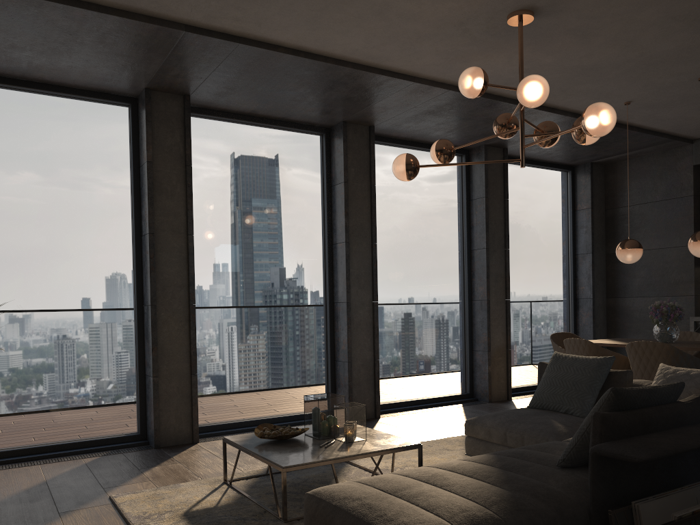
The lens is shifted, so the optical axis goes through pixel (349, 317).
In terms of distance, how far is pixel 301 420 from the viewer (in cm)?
602

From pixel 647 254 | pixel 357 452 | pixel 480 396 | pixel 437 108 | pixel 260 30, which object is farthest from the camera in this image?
pixel 647 254

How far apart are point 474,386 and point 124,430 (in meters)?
4.00

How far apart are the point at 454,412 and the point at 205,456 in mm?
2839

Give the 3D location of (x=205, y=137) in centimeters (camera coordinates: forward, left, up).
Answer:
(558, 134, 167)

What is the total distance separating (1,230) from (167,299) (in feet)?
4.46

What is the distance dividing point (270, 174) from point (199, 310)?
1.51m

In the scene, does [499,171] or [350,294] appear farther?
[499,171]

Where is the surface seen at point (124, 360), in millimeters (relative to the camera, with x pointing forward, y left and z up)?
(5209, 1949, -369)

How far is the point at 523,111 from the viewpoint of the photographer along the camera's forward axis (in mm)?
3987

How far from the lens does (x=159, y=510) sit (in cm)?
341

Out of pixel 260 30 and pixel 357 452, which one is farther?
pixel 260 30

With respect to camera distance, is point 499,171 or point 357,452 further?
point 499,171

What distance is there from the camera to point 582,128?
136 inches

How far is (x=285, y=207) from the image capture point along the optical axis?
19.7ft

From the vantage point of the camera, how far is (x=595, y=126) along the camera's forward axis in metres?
3.37

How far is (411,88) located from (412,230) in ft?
6.40

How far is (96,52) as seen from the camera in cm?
431

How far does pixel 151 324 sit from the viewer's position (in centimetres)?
504

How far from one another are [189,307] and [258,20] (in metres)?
2.39

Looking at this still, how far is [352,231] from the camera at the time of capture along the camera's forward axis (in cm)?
610

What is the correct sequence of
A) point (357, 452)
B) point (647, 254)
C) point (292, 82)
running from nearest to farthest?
point (357, 452)
point (292, 82)
point (647, 254)

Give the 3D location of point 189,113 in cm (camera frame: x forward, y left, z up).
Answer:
(520, 139, 176)
